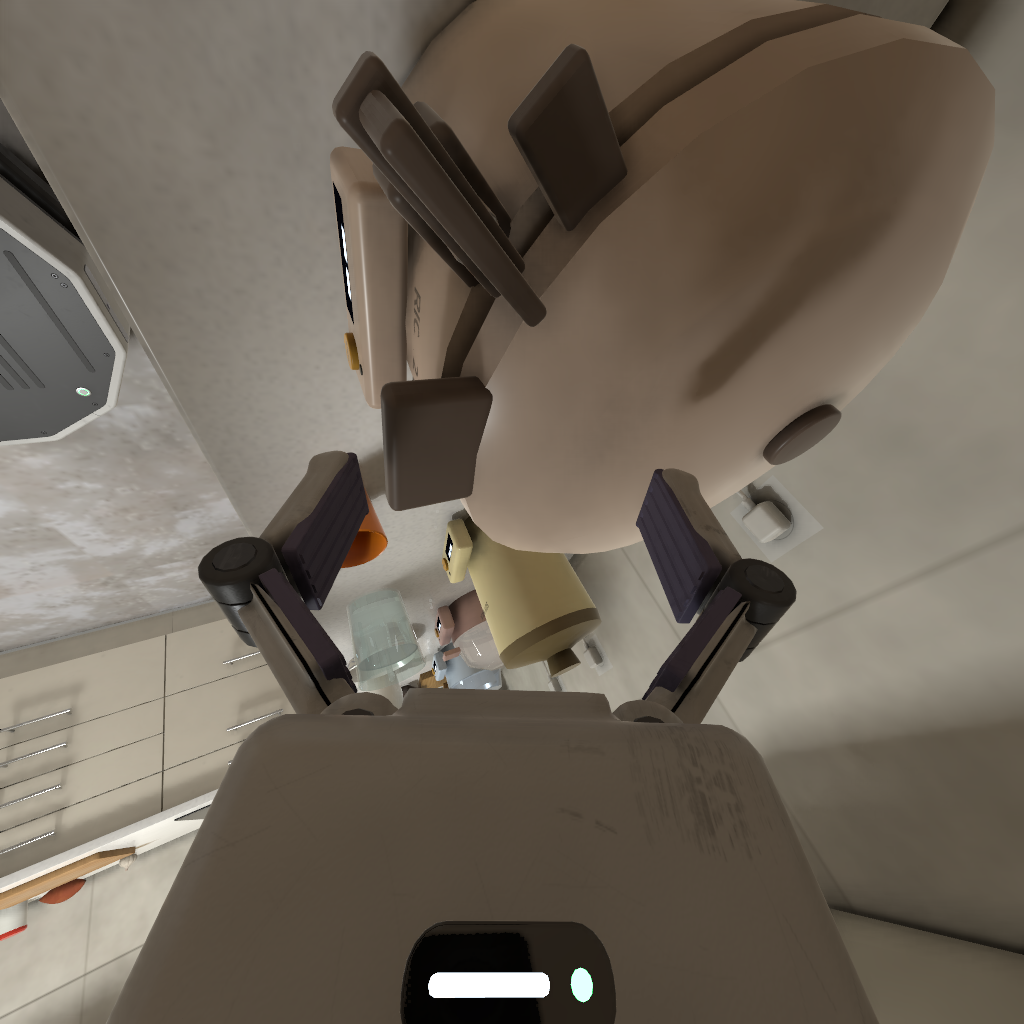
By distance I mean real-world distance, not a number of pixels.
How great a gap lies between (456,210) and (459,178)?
2.0cm

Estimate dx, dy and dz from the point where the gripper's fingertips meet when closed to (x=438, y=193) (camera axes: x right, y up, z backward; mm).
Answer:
(-11, 47, 68)

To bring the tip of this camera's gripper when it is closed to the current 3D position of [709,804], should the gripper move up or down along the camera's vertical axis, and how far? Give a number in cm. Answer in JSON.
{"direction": "down", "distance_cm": 4.3}

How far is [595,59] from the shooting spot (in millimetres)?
124

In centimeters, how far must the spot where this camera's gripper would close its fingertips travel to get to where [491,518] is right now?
6.0

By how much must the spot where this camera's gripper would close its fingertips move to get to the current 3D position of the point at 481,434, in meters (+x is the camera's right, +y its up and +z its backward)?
(-0.009, 0.021, -0.011)

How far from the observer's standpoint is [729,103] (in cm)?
9.7

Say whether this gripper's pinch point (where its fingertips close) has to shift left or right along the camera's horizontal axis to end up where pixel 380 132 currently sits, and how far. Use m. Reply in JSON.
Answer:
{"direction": "left", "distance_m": 0.018}

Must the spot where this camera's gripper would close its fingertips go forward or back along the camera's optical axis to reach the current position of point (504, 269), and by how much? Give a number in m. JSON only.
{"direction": "back", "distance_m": 0.053}

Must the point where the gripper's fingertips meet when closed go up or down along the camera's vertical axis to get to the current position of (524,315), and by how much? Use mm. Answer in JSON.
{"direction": "up", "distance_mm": 39}

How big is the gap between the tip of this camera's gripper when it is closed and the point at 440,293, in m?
0.084

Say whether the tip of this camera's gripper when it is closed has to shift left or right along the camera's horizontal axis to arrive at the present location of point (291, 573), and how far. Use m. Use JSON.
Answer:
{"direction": "left", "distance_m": 0.053}

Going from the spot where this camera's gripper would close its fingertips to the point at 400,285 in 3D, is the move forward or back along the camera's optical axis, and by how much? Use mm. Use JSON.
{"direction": "forward", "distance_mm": 46}

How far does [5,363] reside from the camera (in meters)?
0.718

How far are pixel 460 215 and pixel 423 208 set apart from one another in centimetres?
1.9

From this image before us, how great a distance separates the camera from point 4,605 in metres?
1.469

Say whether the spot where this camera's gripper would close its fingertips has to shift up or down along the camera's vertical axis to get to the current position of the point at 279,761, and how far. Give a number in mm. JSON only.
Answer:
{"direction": "down", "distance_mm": 38}

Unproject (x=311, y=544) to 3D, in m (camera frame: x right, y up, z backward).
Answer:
(-0.050, -0.008, -0.099)

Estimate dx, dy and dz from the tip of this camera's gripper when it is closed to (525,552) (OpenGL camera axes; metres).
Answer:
(0.020, -0.062, -0.393)

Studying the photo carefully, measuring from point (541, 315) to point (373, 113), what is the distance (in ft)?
0.153
